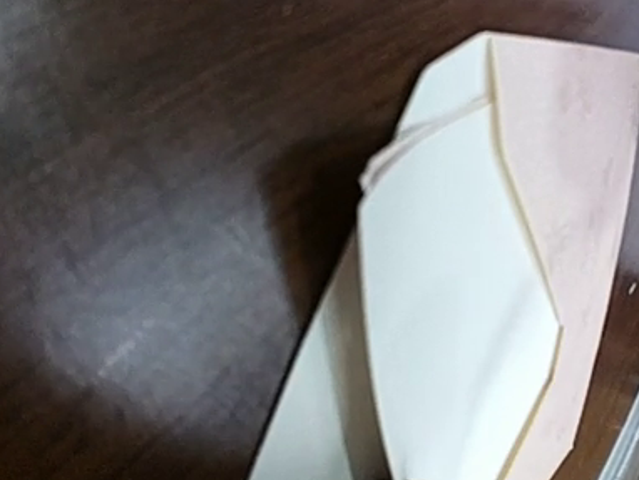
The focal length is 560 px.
distance from camera to the spot at pixel 507,275 ... 10.8 centimetres.
the spot at pixel 504,315 distance to camera ... 11.2 centimetres.
camera-to-spot at pixel 281,266 distance ... 6.3 centimetres.
the spot at pixel 248,326 depth ... 6.2 centimetres.
d(the spot at pixel 435,240, the spot at pixel 504,315) ... 3.8 centimetres.
